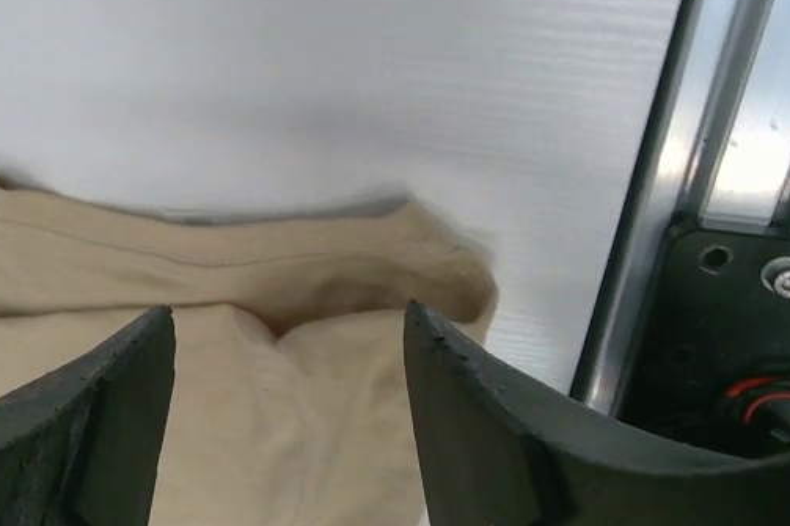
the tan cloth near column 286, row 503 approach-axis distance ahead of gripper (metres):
0.016
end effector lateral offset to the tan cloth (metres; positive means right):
-0.006
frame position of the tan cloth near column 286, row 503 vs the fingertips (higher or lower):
lower
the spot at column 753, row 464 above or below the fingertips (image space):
below
